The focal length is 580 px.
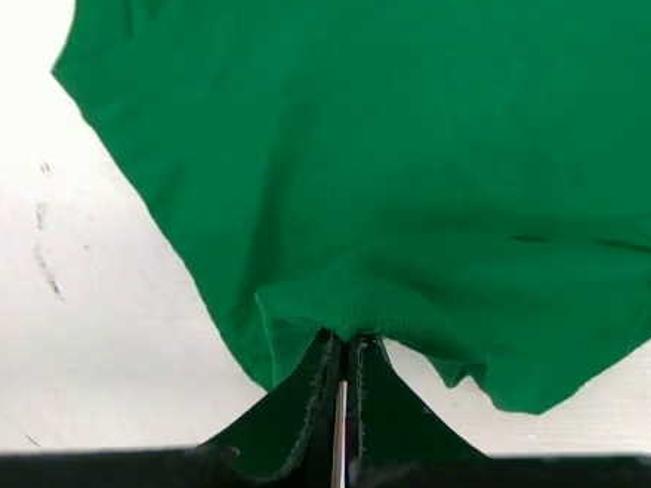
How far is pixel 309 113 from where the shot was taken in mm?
243

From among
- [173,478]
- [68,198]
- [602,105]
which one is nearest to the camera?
[173,478]

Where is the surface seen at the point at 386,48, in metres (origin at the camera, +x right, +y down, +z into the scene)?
(0.025, -0.080, 0.232)

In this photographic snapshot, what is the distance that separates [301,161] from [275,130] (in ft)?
0.06

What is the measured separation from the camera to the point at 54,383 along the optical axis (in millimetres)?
291

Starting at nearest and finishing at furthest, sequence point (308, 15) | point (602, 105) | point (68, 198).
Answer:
point (602, 105) < point (308, 15) < point (68, 198)

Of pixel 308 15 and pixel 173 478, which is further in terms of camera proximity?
pixel 308 15

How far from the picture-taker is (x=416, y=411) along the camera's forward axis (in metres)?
0.09

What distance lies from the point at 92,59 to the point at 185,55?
1.63 inches

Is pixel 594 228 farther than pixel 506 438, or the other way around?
pixel 506 438

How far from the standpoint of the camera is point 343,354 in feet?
0.40

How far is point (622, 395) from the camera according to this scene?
0.757ft

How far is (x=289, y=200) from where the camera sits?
251 mm

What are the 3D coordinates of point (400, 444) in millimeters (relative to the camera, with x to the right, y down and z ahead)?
(10, 26, 76)

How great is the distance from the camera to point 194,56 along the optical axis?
0.25 meters

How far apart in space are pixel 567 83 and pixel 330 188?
4.12 inches

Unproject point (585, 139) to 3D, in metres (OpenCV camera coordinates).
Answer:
(0.103, -0.042, 0.219)

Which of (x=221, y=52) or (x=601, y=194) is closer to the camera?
(x=601, y=194)

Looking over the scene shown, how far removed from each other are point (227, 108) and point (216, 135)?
12mm

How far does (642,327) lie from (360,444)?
0.619ft

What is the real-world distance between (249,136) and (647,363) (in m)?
0.19

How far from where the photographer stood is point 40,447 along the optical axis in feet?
0.98

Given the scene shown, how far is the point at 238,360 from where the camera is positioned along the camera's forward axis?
265mm
